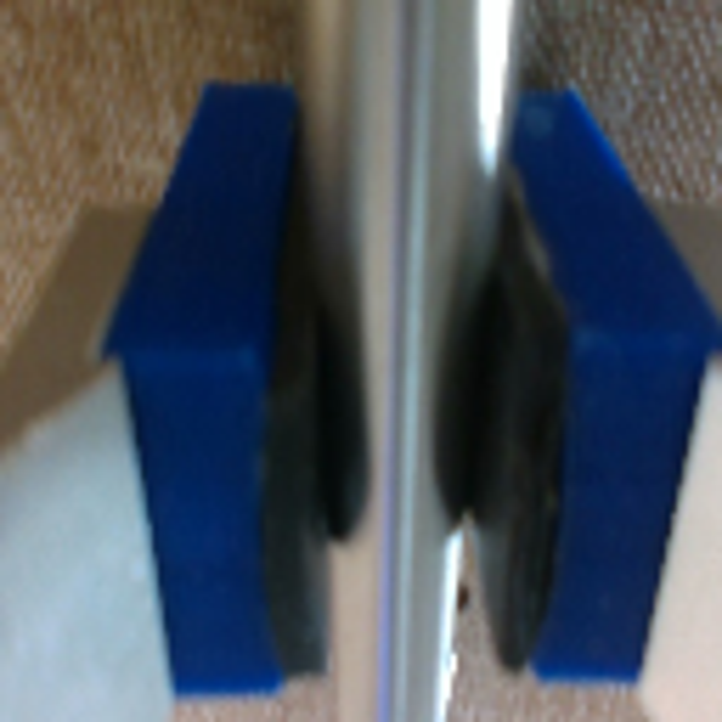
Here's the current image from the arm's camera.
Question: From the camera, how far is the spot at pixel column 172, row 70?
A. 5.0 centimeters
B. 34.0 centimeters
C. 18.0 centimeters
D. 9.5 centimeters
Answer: C.

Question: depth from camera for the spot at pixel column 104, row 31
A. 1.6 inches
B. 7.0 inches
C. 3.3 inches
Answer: B.

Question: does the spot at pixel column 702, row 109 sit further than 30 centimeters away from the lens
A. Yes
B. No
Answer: B.

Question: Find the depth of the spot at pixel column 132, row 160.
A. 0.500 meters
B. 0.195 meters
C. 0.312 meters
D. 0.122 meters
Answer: B.

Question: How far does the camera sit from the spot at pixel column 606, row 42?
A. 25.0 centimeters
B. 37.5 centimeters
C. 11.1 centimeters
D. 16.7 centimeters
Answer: D.

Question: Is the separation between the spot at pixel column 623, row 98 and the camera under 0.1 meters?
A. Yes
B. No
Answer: B.

